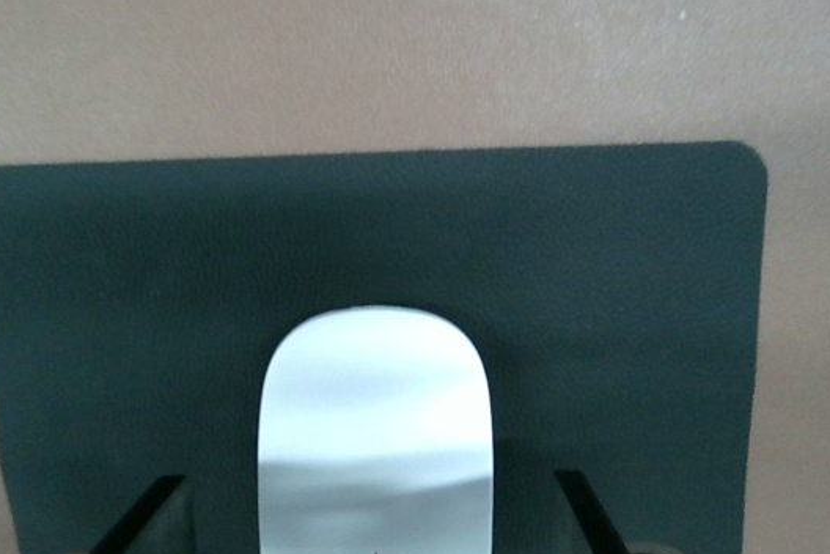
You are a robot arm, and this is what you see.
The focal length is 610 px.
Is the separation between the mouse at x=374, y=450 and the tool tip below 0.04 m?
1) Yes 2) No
1
